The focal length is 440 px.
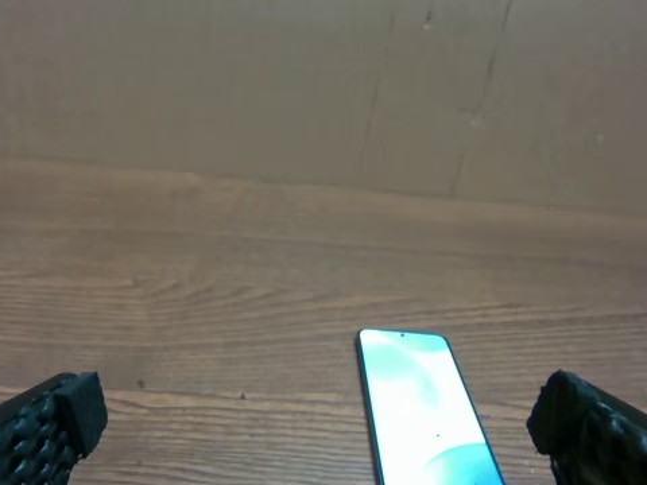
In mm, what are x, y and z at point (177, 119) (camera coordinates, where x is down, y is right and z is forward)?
(-159, -190, 557)

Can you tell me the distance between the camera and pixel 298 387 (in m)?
0.308

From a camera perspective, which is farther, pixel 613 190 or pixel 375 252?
pixel 613 190

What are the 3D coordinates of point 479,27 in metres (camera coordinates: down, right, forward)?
(-0.268, 0.193, 0.552)

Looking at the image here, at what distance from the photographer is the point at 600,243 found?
1.964ft

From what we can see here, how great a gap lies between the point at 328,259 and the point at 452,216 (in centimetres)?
22.5

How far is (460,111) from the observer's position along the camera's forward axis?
23.59 inches

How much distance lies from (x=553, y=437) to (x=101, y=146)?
60.2 centimetres

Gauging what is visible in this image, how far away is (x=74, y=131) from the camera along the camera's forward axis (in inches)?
21.57

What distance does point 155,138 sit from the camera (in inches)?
22.23

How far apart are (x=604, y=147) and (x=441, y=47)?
0.967 feet

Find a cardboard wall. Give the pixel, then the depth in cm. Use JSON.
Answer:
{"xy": [275, 81], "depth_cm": 55.1}

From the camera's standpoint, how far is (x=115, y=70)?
52.1 centimetres

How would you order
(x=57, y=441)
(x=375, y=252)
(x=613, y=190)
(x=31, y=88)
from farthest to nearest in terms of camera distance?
(x=613, y=190) > (x=31, y=88) > (x=375, y=252) > (x=57, y=441)

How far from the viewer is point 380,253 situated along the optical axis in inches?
19.03

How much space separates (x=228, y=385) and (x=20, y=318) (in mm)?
170

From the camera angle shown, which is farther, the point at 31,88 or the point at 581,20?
the point at 581,20

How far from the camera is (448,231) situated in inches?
22.04
